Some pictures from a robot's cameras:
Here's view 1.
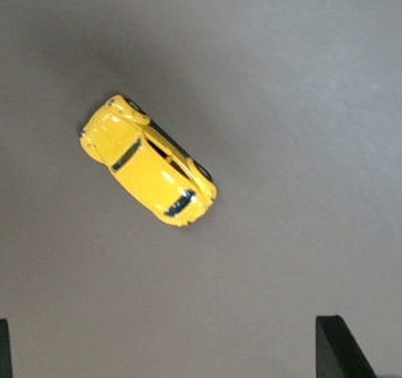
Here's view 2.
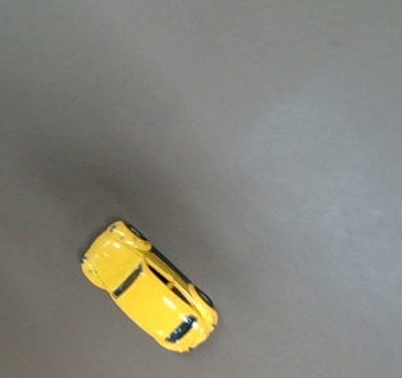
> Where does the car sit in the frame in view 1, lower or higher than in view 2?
higher
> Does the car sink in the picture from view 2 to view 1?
no
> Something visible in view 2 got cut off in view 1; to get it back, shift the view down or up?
up
